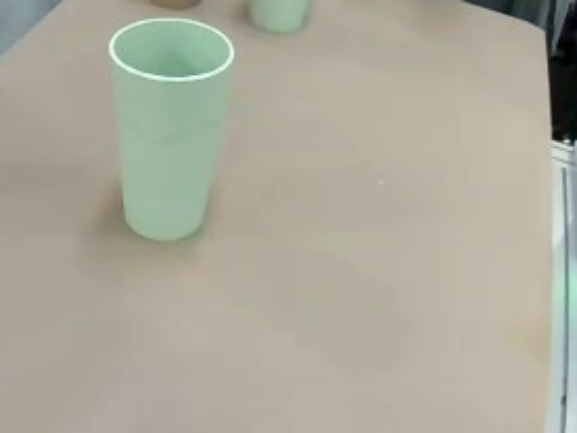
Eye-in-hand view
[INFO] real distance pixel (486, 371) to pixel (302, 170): 25 cm
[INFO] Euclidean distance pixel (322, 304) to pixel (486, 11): 64 cm
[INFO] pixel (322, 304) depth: 58 cm
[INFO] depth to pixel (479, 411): 53 cm
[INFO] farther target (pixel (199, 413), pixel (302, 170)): Pixel (302, 170)
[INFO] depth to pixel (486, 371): 55 cm
